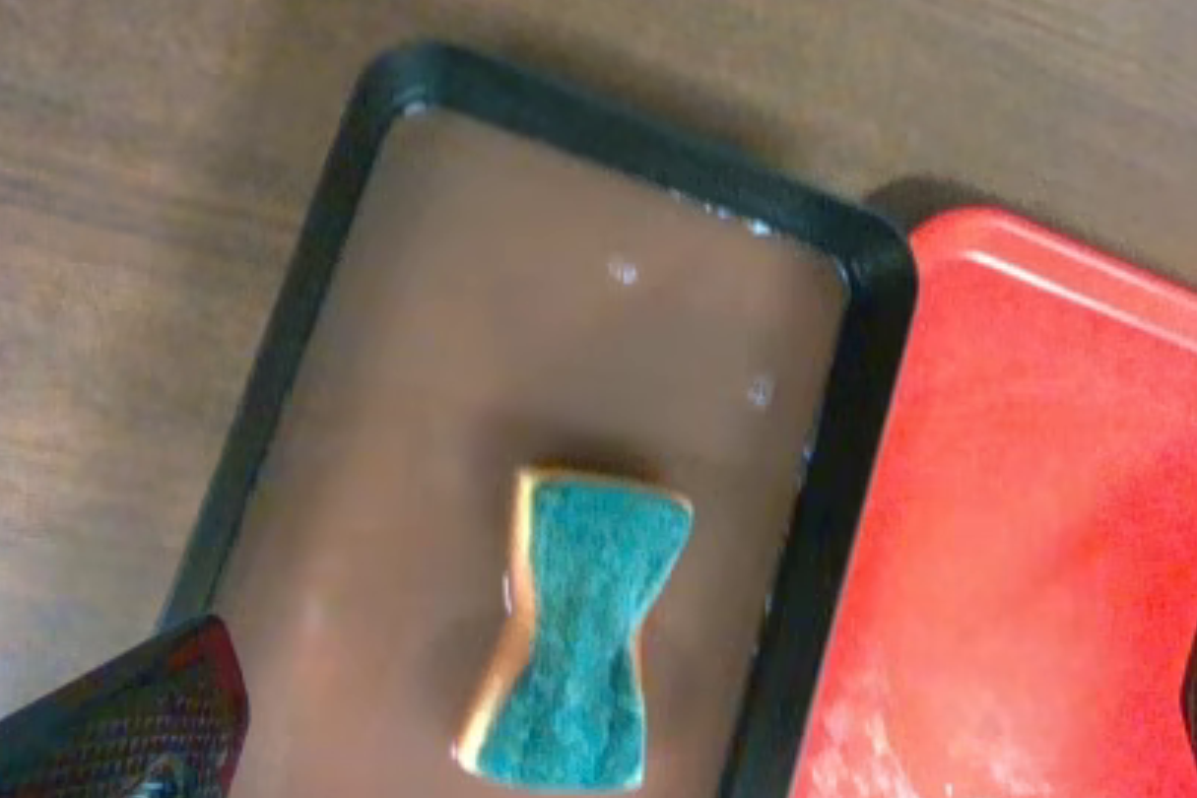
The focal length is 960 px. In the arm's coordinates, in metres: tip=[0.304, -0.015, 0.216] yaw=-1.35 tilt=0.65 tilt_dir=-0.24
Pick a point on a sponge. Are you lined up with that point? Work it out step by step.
Sponge: at (577, 672)
Going straight down, the gripper lands at: (495, 504)
Offset right in the image ≈ 0.023 m
Offset up in the image ≈ -0.047 m
Image right, in the arm's axes = (cos(yaw), sin(yaw)) = (cos(-1.35), sin(-1.35)) = (0.219, -0.976)
Image up, in the arm's axes = (-sin(yaw), cos(yaw)) = (0.976, 0.219)
Move = offset right × image right + offset up × image up = 0.023 × (0.219, -0.976) + (-0.047) × (0.976, 0.219) = (-0.041, -0.033) m
Goal = tip + move = (0.304, -0.015) + (-0.041, -0.033) = (0.263, -0.048) m
Distance to move = √((-0.041)² + (-0.033)²) = 0.053 m
Lined up (within 0.02 m)? 0.053 ≥ 0.02, so no
